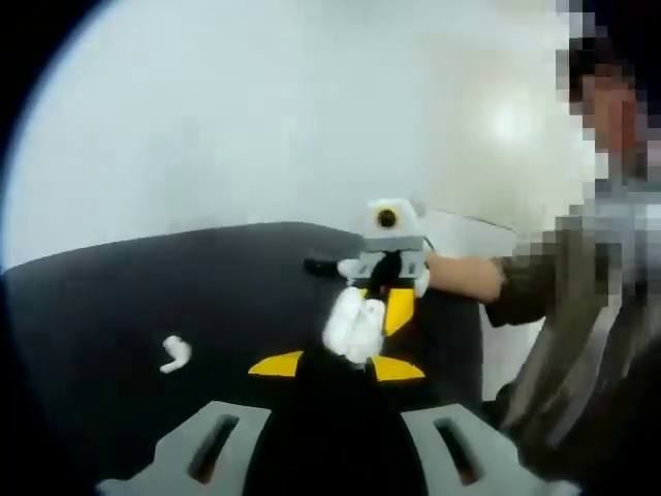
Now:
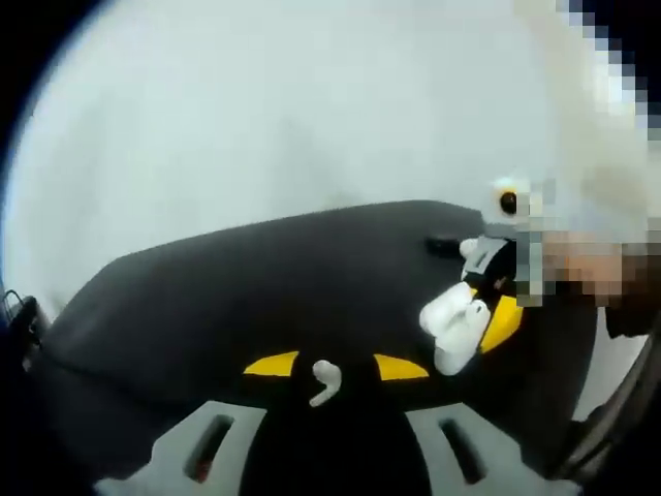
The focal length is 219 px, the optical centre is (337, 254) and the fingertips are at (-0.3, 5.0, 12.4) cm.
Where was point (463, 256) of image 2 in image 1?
[342, 275]
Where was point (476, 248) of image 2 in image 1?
[355, 264]
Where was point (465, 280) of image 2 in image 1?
[353, 285]
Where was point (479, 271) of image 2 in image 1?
[365, 276]
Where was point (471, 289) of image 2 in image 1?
[361, 291]
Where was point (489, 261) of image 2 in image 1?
[372, 270]
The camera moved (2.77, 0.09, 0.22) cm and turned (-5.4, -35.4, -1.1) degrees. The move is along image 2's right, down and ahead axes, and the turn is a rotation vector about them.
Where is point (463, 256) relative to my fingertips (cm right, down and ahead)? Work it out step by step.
In image 1: (342, 275)
Lens distortion: too large to triangulate
Depth by eye ~ 29.1 cm
Right of the camera ~ 19.0 cm
Down from the camera ~ 0.4 cm
From the fingertips = (right, down, depth) - fingertips = (19.0, 0.4, 29.1) - (-0.3, 5.0, 12.4) = (19.3, -4.6, 16.7) cm
If I closed now, would that point be between the fingertips? no
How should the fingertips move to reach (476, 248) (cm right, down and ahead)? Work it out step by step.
In image 1: (355, 264)
Lens distortion: too large to triangulate
Depth by eye ~ 20.0 cm
Right of the camera ~ 14.9 cm
Down from the camera ~ -0.6 cm
From the fingertips = (right, down, depth) - fingertips = (14.9, -0.6, 20.0) - (-0.3, 5.0, 12.4) = (15.2, -5.6, 7.6) cm
If I closed now, would that point be between the fingertips? no
